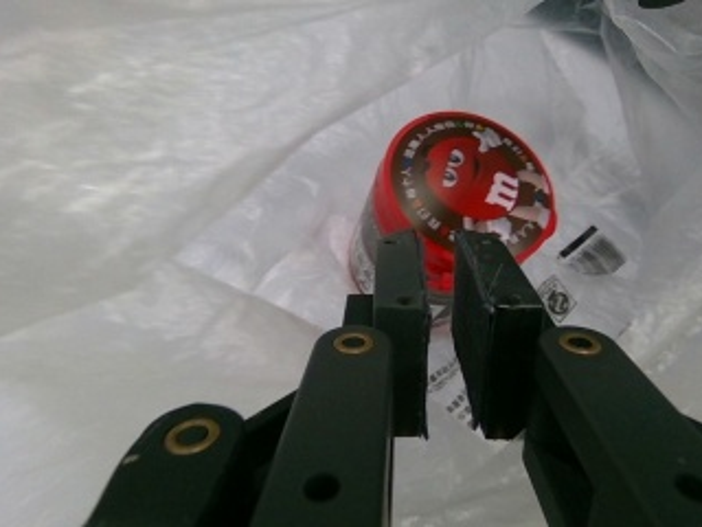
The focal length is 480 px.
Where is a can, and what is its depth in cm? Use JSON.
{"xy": [461, 174], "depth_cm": 16.4}
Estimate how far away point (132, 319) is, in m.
0.20
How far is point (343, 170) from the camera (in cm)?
24.0
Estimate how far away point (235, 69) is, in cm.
25.5
